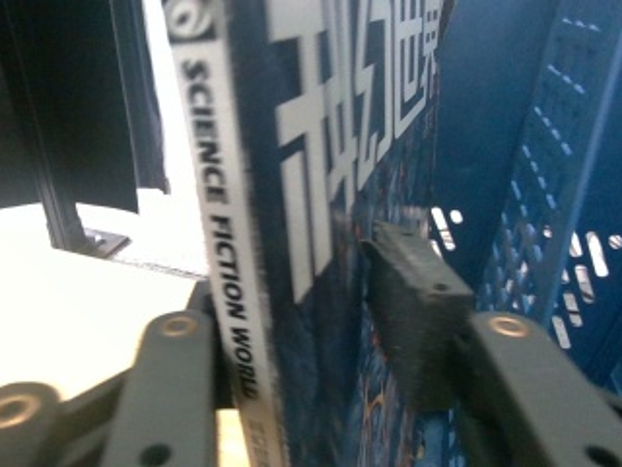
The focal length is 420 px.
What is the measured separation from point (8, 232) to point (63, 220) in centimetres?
17.4

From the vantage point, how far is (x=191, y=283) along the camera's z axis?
0.402 metres

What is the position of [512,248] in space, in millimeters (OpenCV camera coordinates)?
(91, 7, 199)

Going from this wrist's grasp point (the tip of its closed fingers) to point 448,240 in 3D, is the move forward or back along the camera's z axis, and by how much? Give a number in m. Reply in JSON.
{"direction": "forward", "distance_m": 0.141}

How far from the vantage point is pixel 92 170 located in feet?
4.397

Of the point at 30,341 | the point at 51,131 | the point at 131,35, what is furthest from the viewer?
the point at 131,35

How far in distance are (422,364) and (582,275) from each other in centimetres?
21.5

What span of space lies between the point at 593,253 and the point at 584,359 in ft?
0.228

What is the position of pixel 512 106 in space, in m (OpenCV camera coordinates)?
(0.099, -0.063, 0.214)

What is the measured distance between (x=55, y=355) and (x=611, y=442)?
1.179ft

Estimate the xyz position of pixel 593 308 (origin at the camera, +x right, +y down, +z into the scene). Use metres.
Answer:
(0.162, 0.043, 0.254)

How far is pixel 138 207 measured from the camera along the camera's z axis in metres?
1.403

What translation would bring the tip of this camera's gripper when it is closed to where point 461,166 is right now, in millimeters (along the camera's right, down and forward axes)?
(80, -43, 121)

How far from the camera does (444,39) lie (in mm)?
211

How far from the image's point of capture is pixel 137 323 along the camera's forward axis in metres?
0.350

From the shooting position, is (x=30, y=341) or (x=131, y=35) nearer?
(x=30, y=341)

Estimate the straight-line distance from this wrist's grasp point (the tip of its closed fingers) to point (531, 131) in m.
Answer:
0.142

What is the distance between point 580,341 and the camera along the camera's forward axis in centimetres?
26.4

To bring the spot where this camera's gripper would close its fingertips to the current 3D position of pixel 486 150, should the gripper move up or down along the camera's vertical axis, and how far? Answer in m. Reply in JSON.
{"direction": "up", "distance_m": 0.050}

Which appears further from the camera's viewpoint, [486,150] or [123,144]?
[123,144]

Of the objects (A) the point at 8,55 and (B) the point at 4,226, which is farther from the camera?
(B) the point at 4,226

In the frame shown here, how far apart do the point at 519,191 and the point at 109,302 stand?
0.336 metres

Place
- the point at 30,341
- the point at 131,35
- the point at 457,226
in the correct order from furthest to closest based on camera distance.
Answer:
the point at 131,35 > the point at 30,341 > the point at 457,226

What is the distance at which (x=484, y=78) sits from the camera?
21.3 centimetres

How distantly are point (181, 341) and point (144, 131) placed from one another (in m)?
1.775

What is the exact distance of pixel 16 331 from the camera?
333mm

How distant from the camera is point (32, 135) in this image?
4.074 feet
